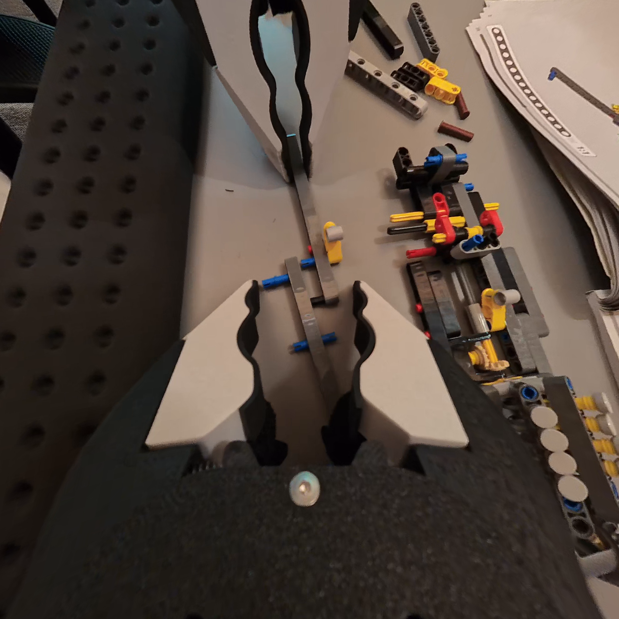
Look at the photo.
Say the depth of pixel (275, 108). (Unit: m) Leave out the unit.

0.140

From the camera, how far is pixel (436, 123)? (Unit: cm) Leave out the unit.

18.5

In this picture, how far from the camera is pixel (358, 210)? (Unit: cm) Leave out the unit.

16.7

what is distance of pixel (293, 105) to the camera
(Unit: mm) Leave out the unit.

188

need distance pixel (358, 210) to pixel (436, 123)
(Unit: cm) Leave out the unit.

9.2

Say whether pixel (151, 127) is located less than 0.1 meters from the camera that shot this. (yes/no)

no

